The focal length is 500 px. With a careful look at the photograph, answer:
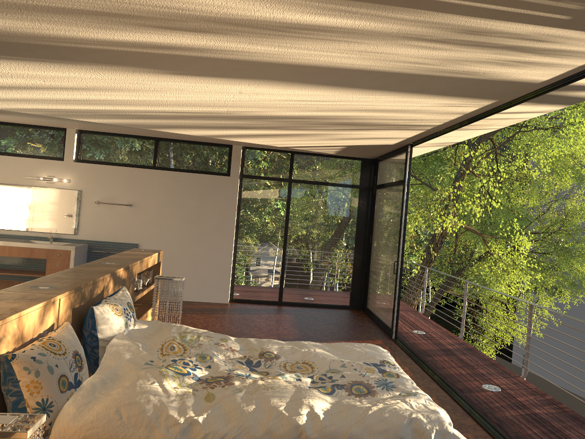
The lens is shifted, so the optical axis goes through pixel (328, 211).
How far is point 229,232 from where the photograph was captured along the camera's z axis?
7884 mm

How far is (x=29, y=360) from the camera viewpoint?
2.09 meters

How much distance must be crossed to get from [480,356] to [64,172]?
6.38 metres

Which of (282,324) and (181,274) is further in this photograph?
(181,274)

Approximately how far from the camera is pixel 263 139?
4.99m

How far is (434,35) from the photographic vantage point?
2.13m

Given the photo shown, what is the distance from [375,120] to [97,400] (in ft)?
9.79

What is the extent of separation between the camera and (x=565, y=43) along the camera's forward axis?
2.39 m

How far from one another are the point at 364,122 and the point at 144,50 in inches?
99.8

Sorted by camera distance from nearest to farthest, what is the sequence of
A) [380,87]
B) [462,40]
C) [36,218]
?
[462,40] → [380,87] → [36,218]

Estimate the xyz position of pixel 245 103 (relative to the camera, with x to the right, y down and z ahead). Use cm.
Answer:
(-53, -69, 323)

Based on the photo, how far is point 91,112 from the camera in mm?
3175

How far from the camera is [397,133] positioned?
5.28m

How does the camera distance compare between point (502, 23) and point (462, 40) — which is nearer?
point (502, 23)

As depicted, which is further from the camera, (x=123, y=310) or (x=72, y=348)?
(x=123, y=310)

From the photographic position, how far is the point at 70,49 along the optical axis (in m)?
1.98

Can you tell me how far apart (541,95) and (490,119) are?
108 centimetres

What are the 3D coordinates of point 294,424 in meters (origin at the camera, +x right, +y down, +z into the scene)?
(-0.15, 0.93, 2.21)

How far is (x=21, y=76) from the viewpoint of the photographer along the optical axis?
231cm

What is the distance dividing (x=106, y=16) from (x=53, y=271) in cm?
633

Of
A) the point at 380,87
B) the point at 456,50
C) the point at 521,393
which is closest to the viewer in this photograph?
the point at 456,50

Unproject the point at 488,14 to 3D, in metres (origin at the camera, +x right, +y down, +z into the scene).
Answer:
(0.61, -0.75, 1.92)

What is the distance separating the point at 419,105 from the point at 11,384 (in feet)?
9.81
